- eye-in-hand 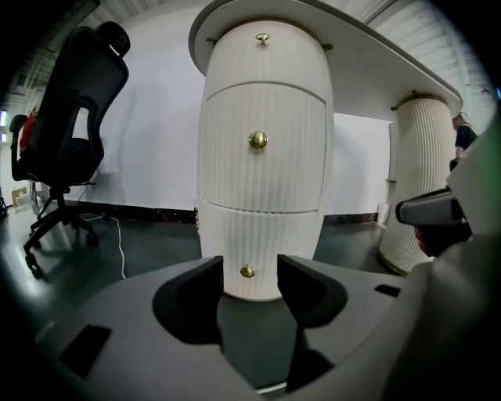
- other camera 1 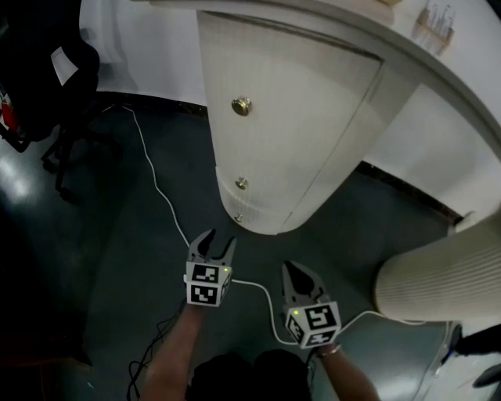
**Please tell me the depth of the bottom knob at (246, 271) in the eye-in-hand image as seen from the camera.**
8.3 in

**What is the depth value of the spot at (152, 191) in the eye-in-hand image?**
22.8 in

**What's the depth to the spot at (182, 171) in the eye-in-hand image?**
22.7 in

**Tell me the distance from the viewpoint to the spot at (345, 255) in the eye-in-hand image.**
17.5 in

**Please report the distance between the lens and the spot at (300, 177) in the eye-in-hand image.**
7.5 in

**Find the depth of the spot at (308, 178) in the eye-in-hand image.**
7.7 in

